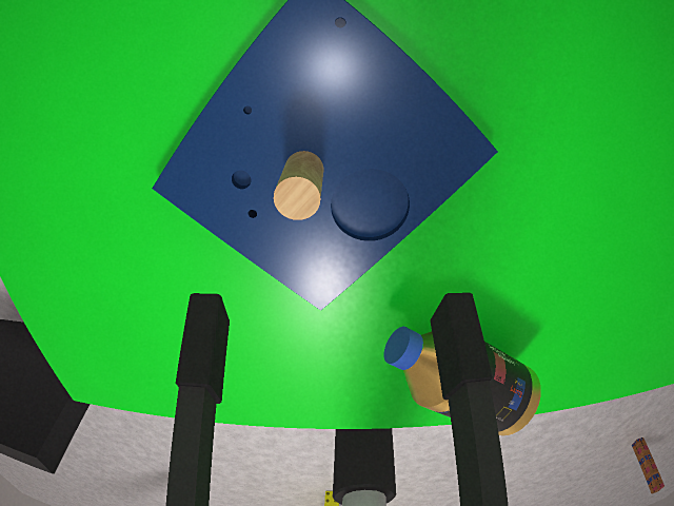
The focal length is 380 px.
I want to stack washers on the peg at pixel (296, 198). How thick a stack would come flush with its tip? ~4.5 centimetres
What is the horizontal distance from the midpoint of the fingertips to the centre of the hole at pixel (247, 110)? ~6.5 centimetres
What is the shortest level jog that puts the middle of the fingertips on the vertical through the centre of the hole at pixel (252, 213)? ~6.2 centimetres
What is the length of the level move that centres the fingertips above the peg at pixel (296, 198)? ~2.0 centimetres
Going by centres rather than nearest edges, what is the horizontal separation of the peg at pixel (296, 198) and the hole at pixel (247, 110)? ~5.0 centimetres
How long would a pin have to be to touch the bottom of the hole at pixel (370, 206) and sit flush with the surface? ~0.5 centimetres
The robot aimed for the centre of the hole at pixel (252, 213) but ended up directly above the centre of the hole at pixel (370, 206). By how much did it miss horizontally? ~7.6 centimetres
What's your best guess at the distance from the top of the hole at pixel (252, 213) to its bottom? ~1.0 centimetres
